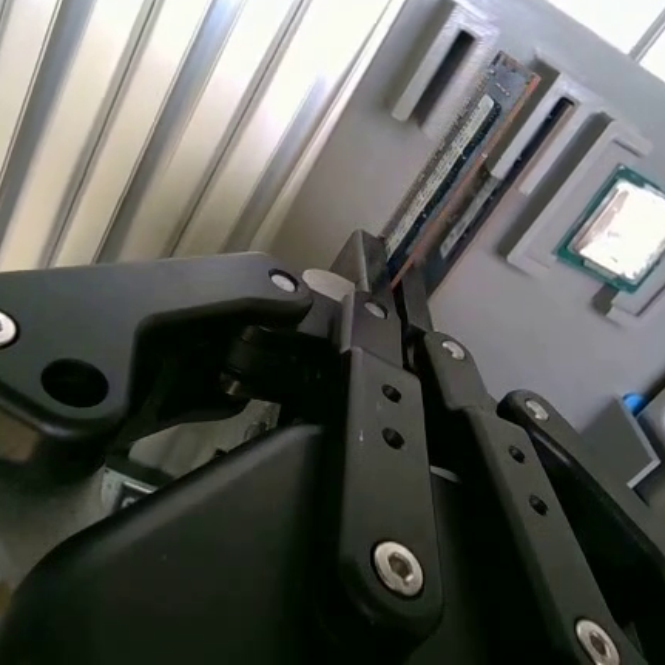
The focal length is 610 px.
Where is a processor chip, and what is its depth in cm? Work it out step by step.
Location: (631, 224)
Edges: (596, 276), (659, 188)
Size in pixels = √((659 - 596)² + (276 - 188)²) = 108 px
True size ≈ 3.6 cm
Depth = focal length · true size / size in pixels = 610 · 3.6 / 108 = 20.3 cm
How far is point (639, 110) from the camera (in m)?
0.200
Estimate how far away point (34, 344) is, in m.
0.068
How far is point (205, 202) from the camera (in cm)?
22.3
